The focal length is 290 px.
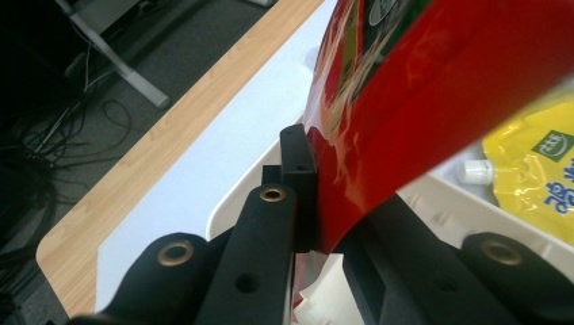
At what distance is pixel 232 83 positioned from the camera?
15.96 inches

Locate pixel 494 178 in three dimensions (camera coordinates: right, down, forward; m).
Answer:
(0.168, 0.012, 0.235)

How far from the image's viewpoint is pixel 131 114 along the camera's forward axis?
1394 millimetres

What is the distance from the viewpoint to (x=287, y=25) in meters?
0.431

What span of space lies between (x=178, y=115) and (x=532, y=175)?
15.45 inches

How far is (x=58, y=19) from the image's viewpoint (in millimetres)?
1383

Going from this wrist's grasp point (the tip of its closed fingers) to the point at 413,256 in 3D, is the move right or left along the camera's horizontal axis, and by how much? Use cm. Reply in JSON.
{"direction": "right", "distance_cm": 2.0}

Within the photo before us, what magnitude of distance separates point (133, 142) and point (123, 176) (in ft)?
3.428

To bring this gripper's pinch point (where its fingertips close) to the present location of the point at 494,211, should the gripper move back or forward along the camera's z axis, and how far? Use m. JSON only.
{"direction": "forward", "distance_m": 0.084}

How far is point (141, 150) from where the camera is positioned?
1.280ft

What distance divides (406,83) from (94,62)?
6.514ft

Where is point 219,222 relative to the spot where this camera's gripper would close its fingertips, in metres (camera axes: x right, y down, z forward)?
(-0.050, 0.045, 0.090)

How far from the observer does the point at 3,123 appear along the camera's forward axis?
4.648 feet

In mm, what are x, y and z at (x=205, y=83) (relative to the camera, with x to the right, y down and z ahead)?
(-118, -114, 422)

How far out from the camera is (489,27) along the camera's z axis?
38mm

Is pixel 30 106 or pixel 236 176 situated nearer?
pixel 236 176

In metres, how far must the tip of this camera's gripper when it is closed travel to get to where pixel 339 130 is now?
0.033

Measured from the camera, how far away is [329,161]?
0.080 metres

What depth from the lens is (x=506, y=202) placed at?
0.226 metres

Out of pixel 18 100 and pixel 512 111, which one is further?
pixel 18 100

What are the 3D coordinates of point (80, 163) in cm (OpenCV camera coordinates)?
(-93.1, 0.1, 131.5)

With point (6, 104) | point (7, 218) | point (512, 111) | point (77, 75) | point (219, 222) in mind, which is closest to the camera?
point (512, 111)

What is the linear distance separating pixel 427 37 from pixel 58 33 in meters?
1.930

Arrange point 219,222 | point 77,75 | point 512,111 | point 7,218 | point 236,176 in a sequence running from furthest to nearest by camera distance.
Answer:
point 77,75, point 7,218, point 236,176, point 219,222, point 512,111

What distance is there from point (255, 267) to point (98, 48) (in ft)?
5.488

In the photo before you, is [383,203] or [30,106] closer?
[383,203]

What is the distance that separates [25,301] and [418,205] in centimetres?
136.6
